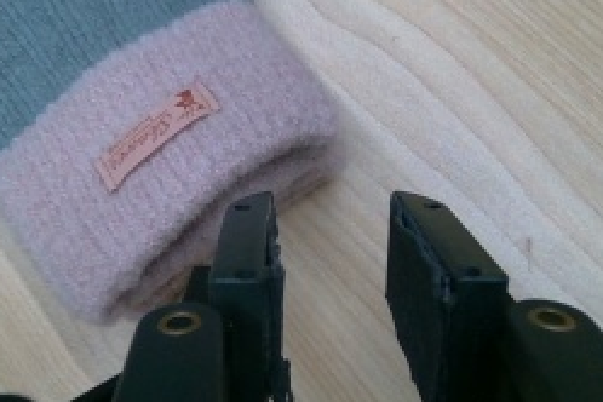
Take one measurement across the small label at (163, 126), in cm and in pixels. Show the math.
Physical size ~ 3.4 cm
Edges: (101, 176), (209, 91)
Size in pixels = sqrt((209 - 101)**2 + (176 - 91)**2) = 137 px
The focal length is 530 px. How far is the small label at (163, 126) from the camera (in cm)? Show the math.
Distance from the camera = focal length * physical size / size in pixels = 530 * 3.4 / 137 = 13.2 cm
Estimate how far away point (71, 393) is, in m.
0.14
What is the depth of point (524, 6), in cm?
17.2
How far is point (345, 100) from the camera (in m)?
0.16
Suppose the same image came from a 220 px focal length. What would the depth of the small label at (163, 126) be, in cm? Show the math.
Distance from the camera = focal length * physical size / size in pixels = 220 * 3.4 / 137 = 5.5 cm
